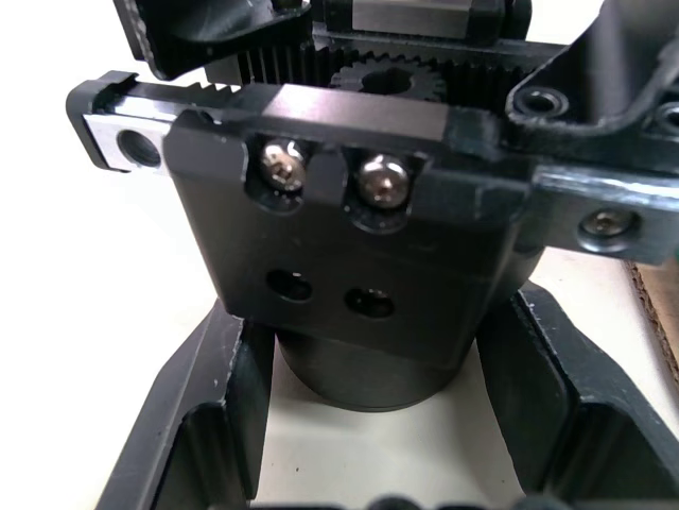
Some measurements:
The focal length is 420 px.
How far does point (17, 438) lie from the point of view of this shot?
A. 8.7 cm
B. 17.7 cm
=> A.
Give me the range from the camera to point (525, 347).
A. 63.0 cm
B. 29.6 cm
C. 6.6 cm
D. 14.0 cm
=> C.
Depth to point (334, 88), please.
A. 9.0 cm
B. 22.2 cm
C. 14.2 cm
D. 5.8 cm
=> D.
How far from the camera would you say point (323, 296) is?
A. 2.5 cm
B. 5.5 cm
=> B.
